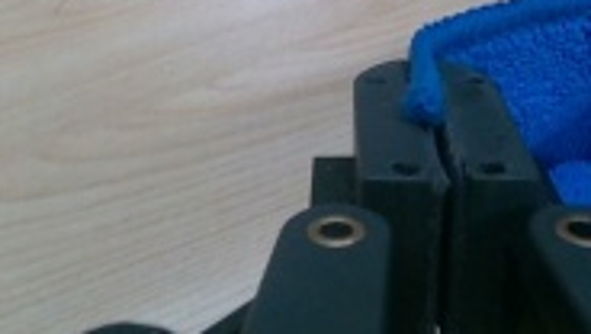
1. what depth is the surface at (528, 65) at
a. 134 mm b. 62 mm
a
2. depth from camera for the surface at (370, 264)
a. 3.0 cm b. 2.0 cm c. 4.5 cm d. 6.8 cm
d
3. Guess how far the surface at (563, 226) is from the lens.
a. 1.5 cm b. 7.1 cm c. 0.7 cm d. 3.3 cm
b
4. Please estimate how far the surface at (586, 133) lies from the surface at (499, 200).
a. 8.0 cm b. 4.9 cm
a
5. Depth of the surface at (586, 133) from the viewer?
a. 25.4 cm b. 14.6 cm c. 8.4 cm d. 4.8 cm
b
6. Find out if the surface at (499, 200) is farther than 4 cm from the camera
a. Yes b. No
a
